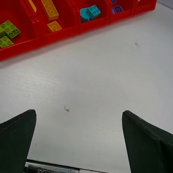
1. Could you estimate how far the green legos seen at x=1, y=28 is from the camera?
It's about 40.6 centimetres away.
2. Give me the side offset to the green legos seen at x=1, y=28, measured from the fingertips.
Roughly 20.7 centimetres to the left.
